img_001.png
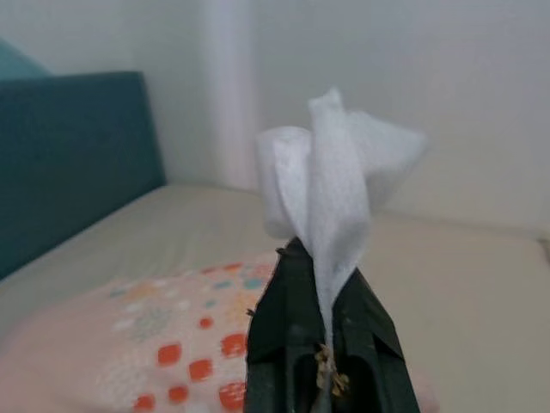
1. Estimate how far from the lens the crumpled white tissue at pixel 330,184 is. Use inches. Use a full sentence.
The distance between the lens and the crumpled white tissue at pixel 330,184 is 3.1 inches.
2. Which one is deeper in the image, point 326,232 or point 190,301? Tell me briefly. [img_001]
For point 190,301 versus point 326,232, the deeper object is point 190,301.
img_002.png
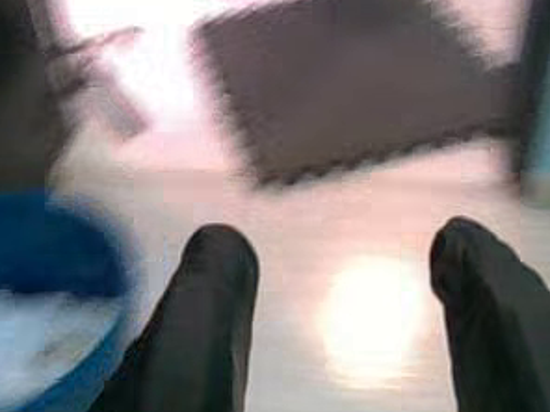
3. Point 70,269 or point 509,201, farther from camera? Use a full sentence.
Ranking point 70,269 and point 509,201 by depth, the farther comes out as point 509,201.
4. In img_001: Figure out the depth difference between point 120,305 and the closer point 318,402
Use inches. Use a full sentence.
From the viewpoint, point 120,305 is farther than point 318,402 by approximately 17.0 inches.
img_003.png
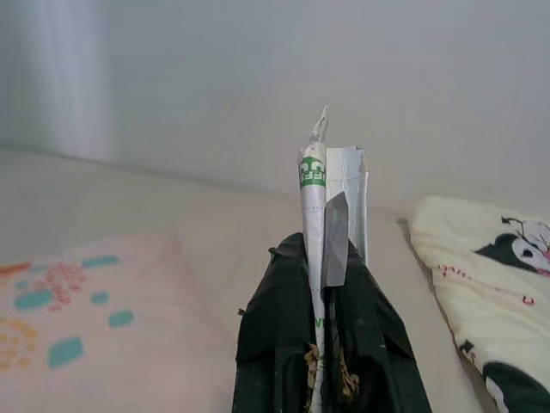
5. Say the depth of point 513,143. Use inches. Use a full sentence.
In this image, the depth of point 513,143 is roughly 31.3 inches.
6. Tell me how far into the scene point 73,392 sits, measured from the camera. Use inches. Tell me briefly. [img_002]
The depth of point 73,392 is 26.3 inches.
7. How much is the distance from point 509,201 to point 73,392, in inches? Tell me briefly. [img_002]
The distance of point 509,201 from point 73,392 is about 28.5 inches.
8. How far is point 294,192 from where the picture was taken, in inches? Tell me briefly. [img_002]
From the lens, point 294,192 is about 45.8 inches away.
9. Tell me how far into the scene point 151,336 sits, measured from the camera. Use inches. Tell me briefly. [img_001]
The distance between the lens and point 151,336 is 17.1 inches.
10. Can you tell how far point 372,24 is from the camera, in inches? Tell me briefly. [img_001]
Along the camera's viewing axis, point 372,24 is 32.7 inches out.
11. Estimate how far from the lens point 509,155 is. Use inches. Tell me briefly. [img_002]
Point 509,155 is at a depth of 46.0 inches.
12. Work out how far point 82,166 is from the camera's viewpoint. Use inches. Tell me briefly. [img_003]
The depth of point 82,166 is 36.6 inches.
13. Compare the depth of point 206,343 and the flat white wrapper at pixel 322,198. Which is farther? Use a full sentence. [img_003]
Between point 206,343 and the flat white wrapper at pixel 322,198, the object deeper in the scene is point 206,343.
